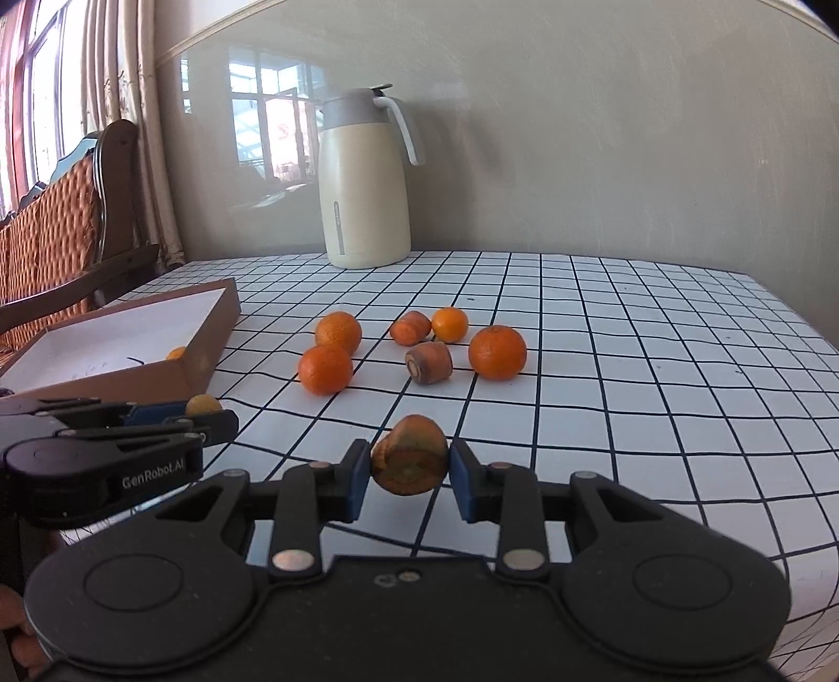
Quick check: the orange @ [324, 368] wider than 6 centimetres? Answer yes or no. No
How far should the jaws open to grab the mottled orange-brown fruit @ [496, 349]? 4.2 centimetres
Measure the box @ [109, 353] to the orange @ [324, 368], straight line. 33.6 centimetres
